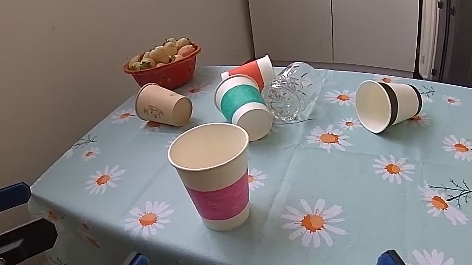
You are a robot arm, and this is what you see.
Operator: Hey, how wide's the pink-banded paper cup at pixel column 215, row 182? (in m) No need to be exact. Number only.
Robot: 0.06
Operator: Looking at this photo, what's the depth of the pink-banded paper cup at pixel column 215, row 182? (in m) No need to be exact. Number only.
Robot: 0.25
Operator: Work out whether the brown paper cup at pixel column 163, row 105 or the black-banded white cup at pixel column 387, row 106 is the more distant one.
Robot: brown paper cup
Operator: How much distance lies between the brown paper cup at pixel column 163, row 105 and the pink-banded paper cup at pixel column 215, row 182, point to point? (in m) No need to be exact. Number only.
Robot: 0.26
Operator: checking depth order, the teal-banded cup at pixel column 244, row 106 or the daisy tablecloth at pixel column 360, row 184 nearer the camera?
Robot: daisy tablecloth
